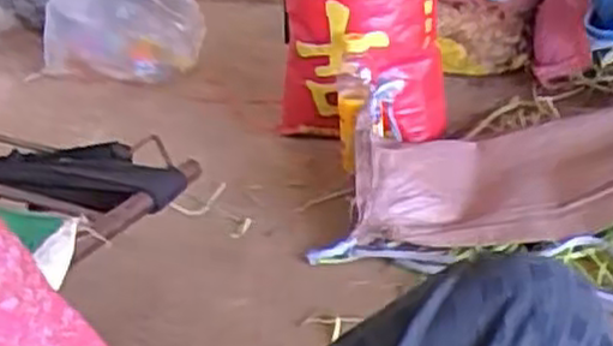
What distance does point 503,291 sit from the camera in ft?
1.30

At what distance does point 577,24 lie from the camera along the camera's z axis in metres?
1.70

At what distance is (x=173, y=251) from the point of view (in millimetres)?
1256

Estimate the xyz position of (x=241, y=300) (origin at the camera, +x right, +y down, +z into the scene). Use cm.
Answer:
(-7.9, 15.9, 111.9)

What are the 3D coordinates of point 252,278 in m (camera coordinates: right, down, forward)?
(-0.069, 0.138, 1.183)

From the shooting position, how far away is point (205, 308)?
1.12 m

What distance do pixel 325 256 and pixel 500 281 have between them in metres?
0.80

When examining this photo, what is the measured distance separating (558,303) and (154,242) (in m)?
0.95

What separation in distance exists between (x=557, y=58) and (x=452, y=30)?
235 millimetres

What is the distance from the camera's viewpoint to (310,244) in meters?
1.23

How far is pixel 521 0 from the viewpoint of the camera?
5.611 ft

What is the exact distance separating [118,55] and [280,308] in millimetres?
1021

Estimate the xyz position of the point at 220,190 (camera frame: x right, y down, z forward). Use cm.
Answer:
(-13.1, 2.6, 138.6)

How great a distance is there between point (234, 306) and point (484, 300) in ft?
2.43

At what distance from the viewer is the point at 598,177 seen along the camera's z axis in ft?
3.97

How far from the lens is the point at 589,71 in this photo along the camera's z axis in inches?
62.96

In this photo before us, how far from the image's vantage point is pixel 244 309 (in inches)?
43.53
